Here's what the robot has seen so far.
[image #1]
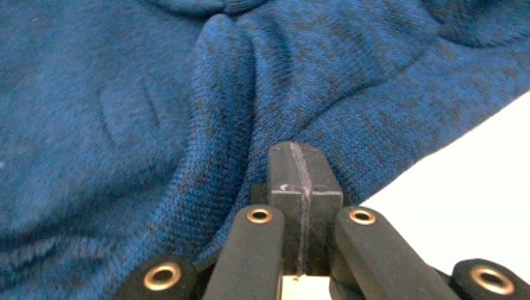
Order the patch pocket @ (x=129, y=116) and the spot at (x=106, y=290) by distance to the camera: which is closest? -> The spot at (x=106, y=290)
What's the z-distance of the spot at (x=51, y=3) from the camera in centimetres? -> 16.2 centimeters
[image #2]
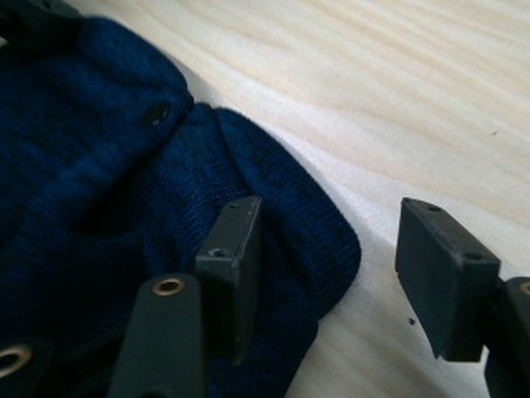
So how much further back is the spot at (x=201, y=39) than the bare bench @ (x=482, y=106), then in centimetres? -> 4.0 centimeters
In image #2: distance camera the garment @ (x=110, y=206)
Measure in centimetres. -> 11.6 centimeters
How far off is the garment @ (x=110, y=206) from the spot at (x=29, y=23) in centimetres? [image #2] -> 8.2 centimeters
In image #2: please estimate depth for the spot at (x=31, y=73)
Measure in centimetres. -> 15.6 centimeters
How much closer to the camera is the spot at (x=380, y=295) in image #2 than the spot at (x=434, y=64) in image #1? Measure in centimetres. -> 2.2 centimeters
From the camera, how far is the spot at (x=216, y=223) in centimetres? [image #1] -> 10.0 centimeters
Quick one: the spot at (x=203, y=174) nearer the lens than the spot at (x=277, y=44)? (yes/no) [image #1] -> Yes
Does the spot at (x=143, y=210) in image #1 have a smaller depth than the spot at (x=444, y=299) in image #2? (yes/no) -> No
